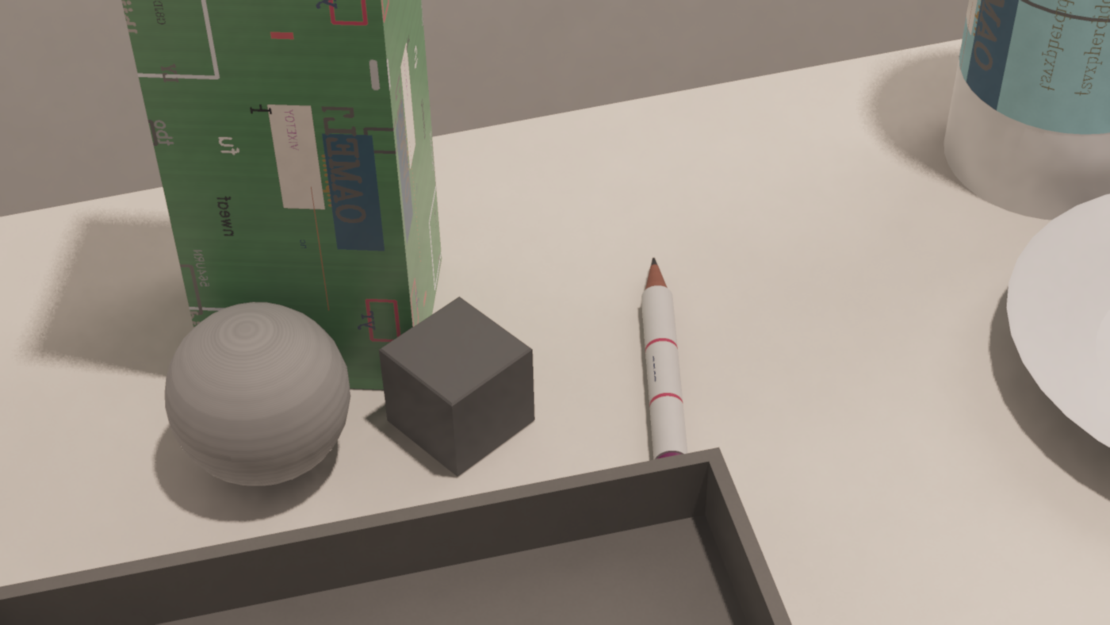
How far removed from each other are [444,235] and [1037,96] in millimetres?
214

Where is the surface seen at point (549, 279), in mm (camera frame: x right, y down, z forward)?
(-2, -12, 624)

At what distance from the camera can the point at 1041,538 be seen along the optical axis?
1.768 feet

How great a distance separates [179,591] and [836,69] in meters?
0.348

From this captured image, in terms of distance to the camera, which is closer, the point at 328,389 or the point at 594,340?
the point at 328,389

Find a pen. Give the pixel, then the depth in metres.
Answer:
[663,367], 0.578 metres

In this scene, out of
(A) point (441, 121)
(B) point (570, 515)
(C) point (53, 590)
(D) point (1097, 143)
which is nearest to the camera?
(C) point (53, 590)

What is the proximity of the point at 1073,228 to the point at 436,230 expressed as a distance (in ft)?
0.725

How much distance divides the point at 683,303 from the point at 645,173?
0.071 metres

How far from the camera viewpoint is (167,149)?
52.0 cm

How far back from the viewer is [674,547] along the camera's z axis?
0.535 metres

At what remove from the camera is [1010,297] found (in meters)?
0.585

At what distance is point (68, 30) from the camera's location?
2.899 ft

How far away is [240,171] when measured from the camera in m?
0.524

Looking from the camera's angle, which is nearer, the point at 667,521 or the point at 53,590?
the point at 53,590

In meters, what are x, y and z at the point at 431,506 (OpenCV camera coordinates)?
(-0.036, 0.056, 0.515)

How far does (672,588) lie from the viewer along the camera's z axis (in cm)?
52.4

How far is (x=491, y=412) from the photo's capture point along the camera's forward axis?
1.817 ft
